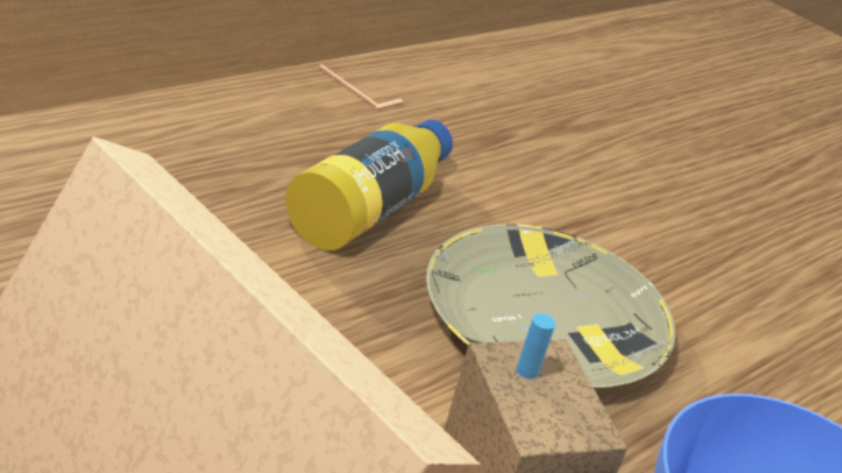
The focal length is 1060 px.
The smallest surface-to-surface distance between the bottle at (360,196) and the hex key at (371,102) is 8 cm.
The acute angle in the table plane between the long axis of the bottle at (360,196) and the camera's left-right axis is 57°.
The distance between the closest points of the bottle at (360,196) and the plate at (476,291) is 4 cm.
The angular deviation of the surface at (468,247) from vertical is 57°.
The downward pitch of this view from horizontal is 34°.
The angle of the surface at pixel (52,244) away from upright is 30°.
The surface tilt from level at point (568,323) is 0°.
